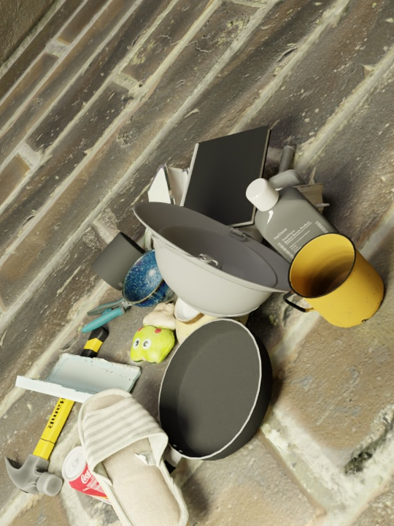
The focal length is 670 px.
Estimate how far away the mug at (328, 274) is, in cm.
90.9
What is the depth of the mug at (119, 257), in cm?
130.4
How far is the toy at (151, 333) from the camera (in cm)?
114.7
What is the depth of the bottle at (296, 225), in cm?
97.0
